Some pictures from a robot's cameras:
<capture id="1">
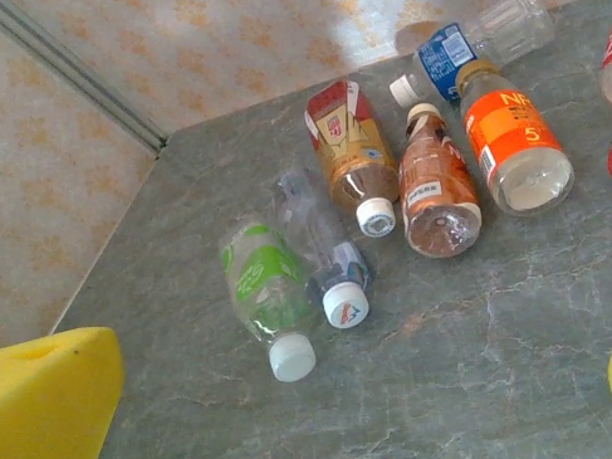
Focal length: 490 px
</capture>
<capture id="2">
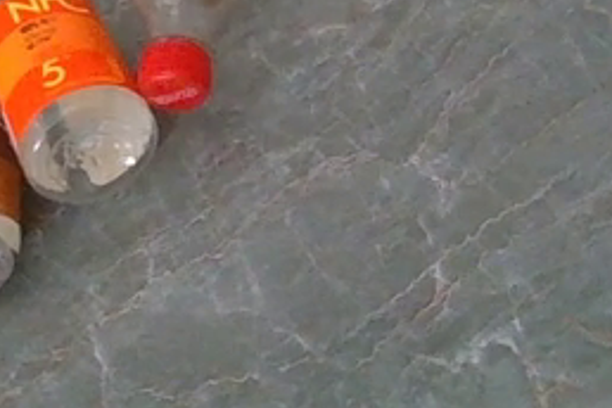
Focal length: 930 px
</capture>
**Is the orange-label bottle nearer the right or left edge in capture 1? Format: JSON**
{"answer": "right"}

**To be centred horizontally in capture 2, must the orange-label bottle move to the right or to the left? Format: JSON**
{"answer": "right"}

